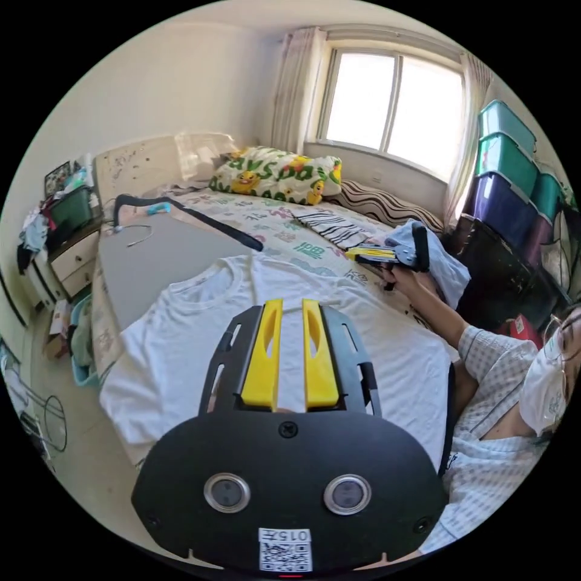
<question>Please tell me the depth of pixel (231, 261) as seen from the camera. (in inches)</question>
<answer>From where the picture was taken, pixel (231, 261) is about 20.1 inches away.</answer>
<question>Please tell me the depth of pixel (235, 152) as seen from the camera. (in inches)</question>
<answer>From where the picture was taken, pixel (235, 152) is about 50.2 inches away.</answer>
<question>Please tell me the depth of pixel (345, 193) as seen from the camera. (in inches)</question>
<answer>From where the picture was taken, pixel (345, 193) is about 53.1 inches away.</answer>
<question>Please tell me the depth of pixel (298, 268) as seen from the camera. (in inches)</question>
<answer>From where the picture was taken, pixel (298, 268) is about 20.2 inches away.</answer>
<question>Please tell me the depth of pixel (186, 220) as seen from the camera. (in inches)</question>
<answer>From where the picture was taken, pixel (186, 220) is about 31.0 inches away.</answer>
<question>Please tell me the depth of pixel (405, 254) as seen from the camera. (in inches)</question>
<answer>From where the picture was taken, pixel (405, 254) is about 15.6 inches away.</answer>
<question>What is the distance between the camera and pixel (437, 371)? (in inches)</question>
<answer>The camera's distance to pixel (437, 371) comes out to 12.0 inches.</answer>
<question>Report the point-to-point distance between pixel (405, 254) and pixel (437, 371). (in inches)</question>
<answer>The actual distance between pixel (405, 254) and pixel (437, 371) is close to 12.5 inches.</answer>
